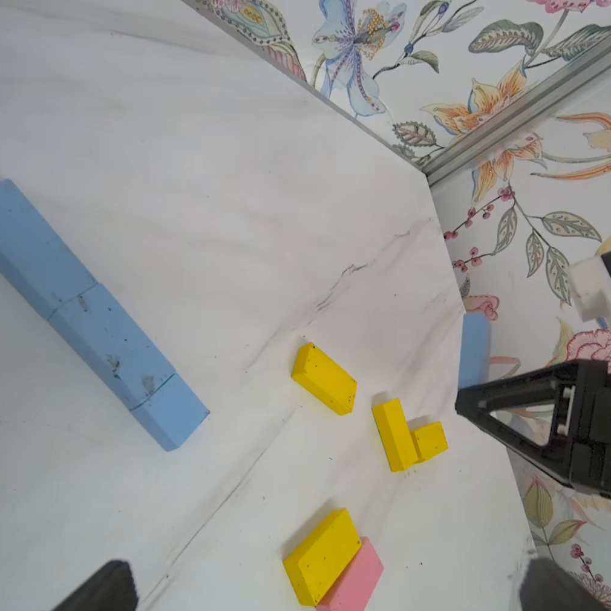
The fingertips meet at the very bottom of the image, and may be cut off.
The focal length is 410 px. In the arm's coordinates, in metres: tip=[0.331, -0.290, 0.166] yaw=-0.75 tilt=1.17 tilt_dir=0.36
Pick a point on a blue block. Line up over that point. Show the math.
Blue block: at (475, 348)
Spot straight below the gripper: (90, 587)
Offset right in the image: about 0.187 m
Offset up in the image: about 0.147 m
Image right, in the arm's axes = (cos(yaw), sin(yaw)) = (cos(-0.75), sin(-0.75)) = (0.732, -0.682)
Image up, in the arm's axes = (-sin(yaw), cos(yaw)) = (0.682, 0.732)
Move = offset right * image right + offset up * image up = 0.187 * (0.732, -0.682) + 0.147 * (0.682, 0.732) = (0.237, -0.020) m
New position = tip + move = (0.331, -0.290) + (0.237, -0.020) = (0.568, -0.310) m
Length of the move = sqrt(0.237^2 + (-0.020)^2) = 0.238 m
Already lined up (within 0.02 m)? 0.238 >= 0.02, so no
